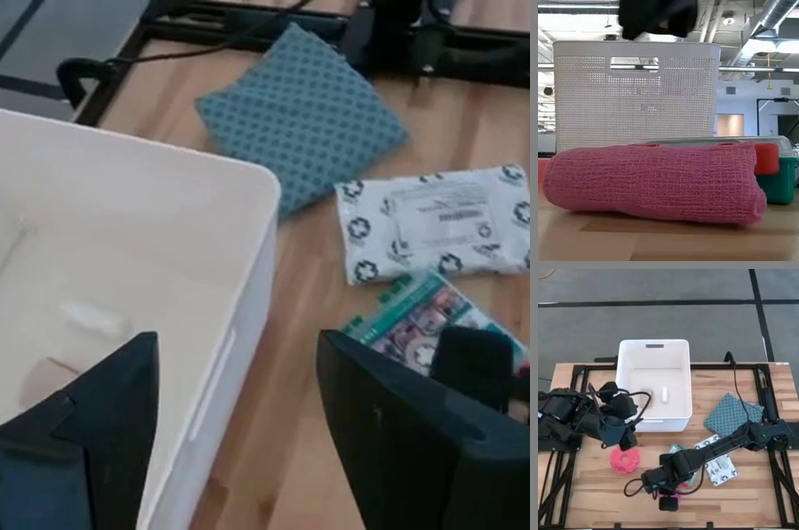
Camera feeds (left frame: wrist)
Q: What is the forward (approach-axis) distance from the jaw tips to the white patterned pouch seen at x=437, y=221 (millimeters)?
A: About 377 mm along the axis.
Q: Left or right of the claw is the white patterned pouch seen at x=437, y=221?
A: Right.
